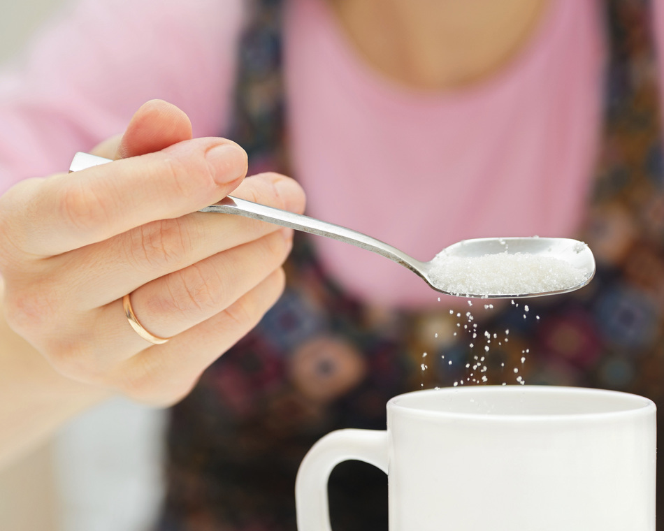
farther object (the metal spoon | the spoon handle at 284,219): metal spoon
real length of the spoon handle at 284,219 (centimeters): 9.7
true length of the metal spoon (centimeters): 16.3
